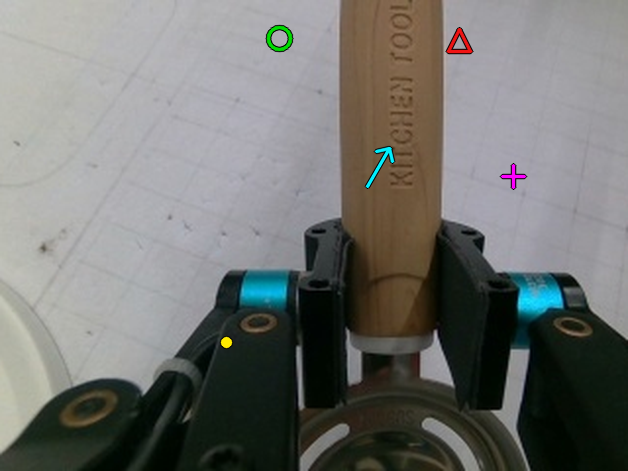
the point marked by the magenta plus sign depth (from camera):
189 millimetres
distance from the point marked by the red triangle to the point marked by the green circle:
97 millimetres
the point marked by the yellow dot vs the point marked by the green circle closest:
the point marked by the yellow dot
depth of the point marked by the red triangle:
222 millimetres
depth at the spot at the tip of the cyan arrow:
83 millimetres
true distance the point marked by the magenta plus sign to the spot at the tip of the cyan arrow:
132 millimetres
